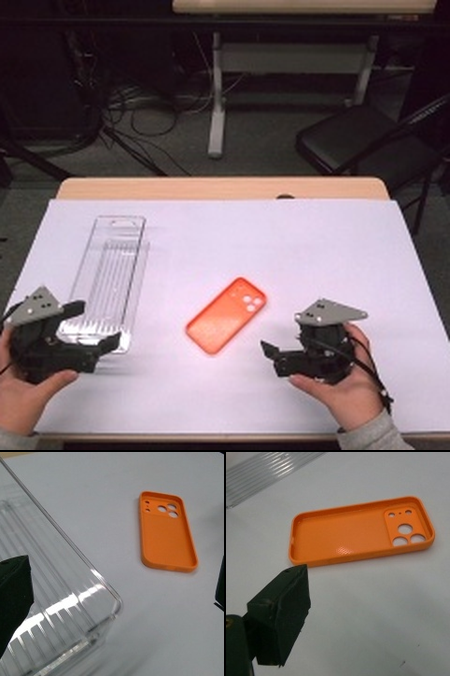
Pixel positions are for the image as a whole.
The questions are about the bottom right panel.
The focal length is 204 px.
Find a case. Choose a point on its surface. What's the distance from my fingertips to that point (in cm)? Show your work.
Where the fingertips would meet: pixel (379, 575), depth ≈ 11.2 cm
Case: pixel (353, 538), depth ≈ 22.8 cm
Ahead = object depth - fingertip depth = 22.8 - 11.2 = 11.6 cm
Right of the fingertips ≈ -2.0 cm
Down from the fingertips ≈ -3.5 cm
Distance = √(ahead² + right² + down²) = √(11.6² + (-2.0)² + (-3.5)²) = 12.3 cm
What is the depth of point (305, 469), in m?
0.315
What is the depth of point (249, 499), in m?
0.282
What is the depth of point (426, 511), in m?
0.240
